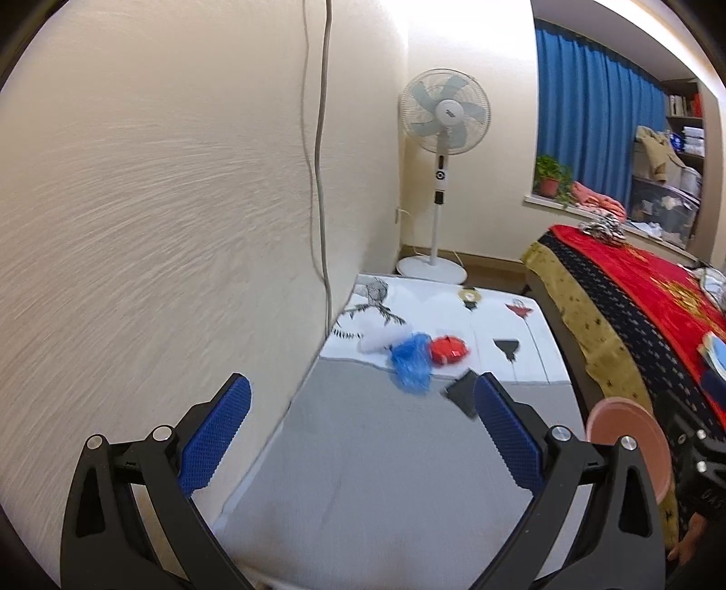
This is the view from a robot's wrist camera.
the spot at pixel (446, 91) distance to camera ... 961 millimetres.
farther from camera (the spot at pixel (147, 377) vs the spot at pixel (507, 288)) ... The spot at pixel (507, 288).
depth of the spot at pixel (463, 223) ... 1568 millimetres.
